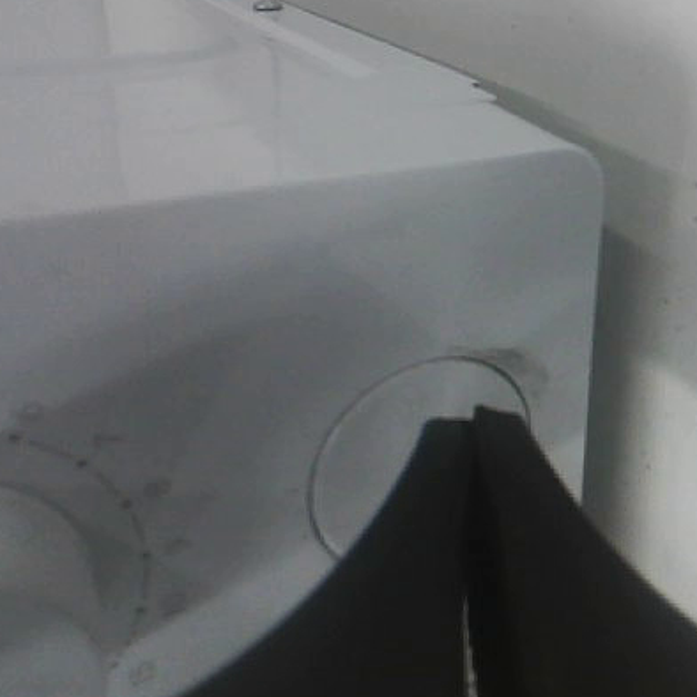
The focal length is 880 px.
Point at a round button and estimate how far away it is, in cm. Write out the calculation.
Pixel: (377, 443)
Endpoints: (310, 505), (495, 368)
Size in pixels = sqrt((495 - 310)^2 + (505 - 368)^2) = 230 px
Physical size ≈ 3.3 cm
Distance from the camera = focal length * physical size / size in pixels = 880 * 3.3 / 230 = 12.6 cm
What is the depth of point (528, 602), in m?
0.074
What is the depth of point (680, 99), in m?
0.140
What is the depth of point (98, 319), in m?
0.105
